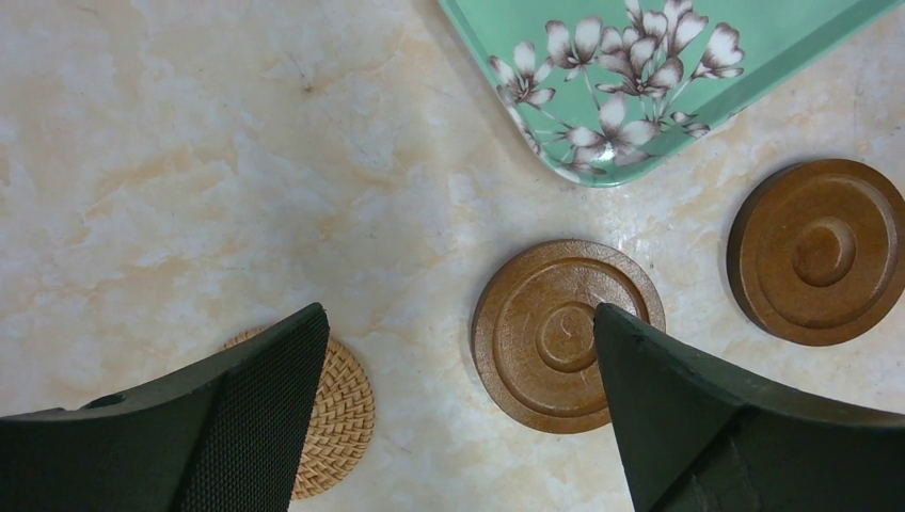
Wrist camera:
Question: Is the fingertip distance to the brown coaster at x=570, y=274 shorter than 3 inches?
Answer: no

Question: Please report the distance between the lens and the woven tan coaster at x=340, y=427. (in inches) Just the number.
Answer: 10

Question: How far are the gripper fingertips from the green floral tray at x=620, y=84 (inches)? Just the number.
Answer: 7

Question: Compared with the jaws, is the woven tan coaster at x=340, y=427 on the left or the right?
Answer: left

